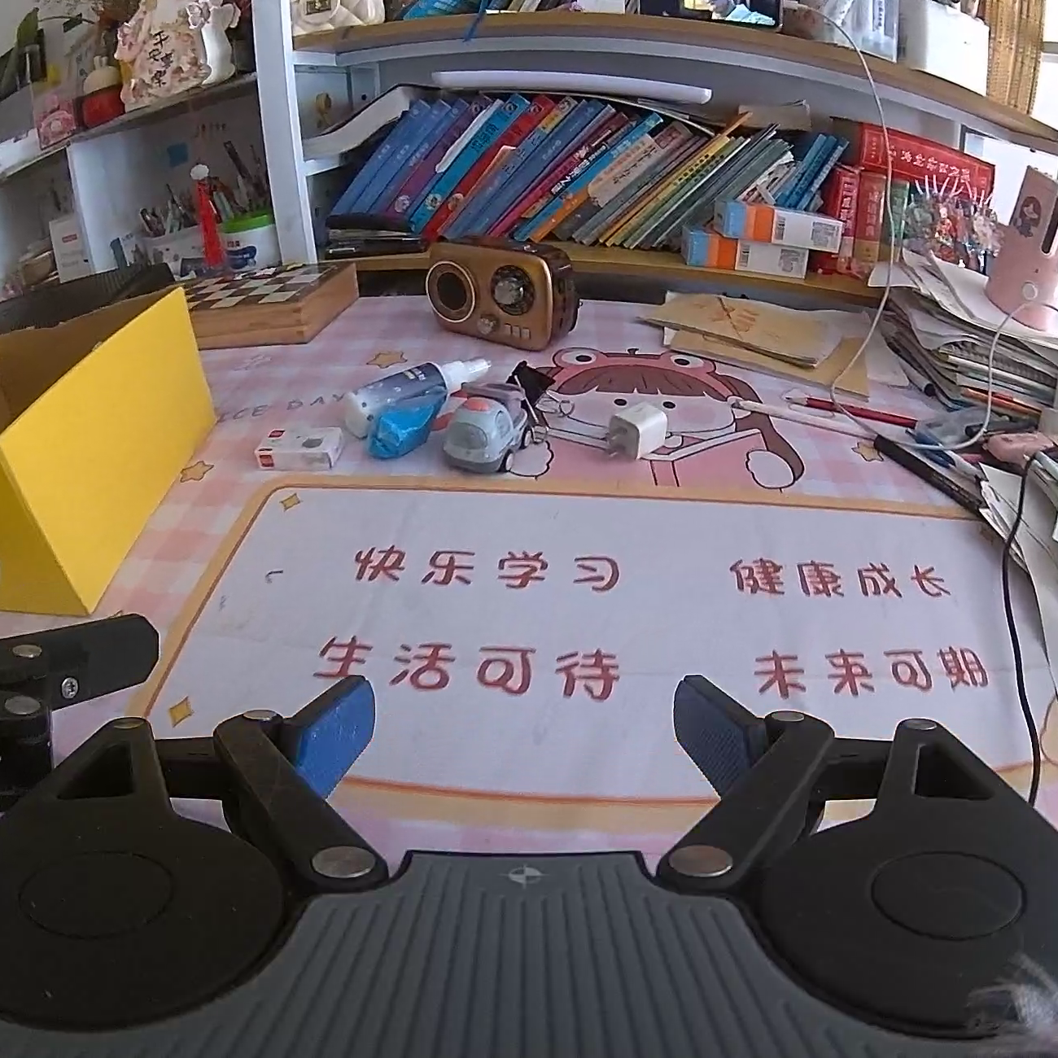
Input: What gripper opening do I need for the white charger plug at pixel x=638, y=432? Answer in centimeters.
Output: That'd be about 3.9 centimeters.
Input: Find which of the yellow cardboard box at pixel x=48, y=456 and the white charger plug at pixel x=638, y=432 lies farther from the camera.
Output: It would be the white charger plug.
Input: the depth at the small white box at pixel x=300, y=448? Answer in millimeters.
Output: Roughly 372 millimeters from the viewpoint.
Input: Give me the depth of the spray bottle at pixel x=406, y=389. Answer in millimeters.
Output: Looks like 403 millimeters.
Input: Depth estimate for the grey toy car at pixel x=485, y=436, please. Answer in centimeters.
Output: Estimated at 35.1 centimeters.
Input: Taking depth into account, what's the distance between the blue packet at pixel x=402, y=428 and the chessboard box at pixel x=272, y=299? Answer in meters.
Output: About 0.293 meters apart.
